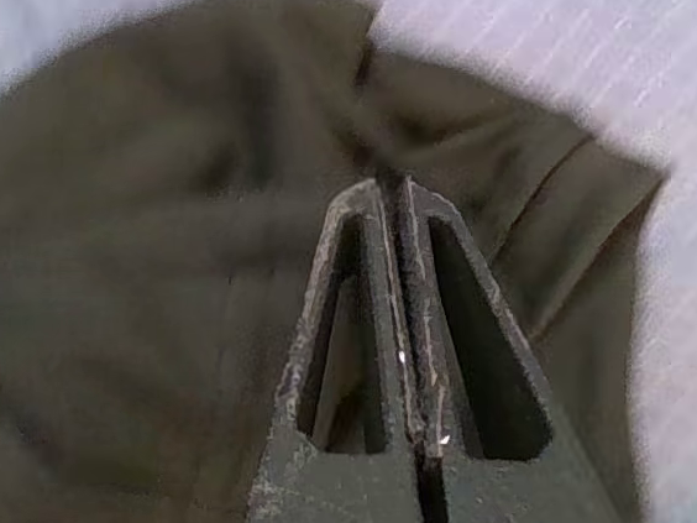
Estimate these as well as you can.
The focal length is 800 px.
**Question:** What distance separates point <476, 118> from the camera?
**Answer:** 17.4 cm

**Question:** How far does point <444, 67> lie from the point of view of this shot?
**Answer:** 17.7 cm

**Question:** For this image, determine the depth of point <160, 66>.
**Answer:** 16.7 cm

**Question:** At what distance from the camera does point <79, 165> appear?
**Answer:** 16.4 cm

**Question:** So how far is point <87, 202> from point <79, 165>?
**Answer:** 0.8 cm

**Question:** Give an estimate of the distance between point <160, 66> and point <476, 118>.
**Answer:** 6.9 cm

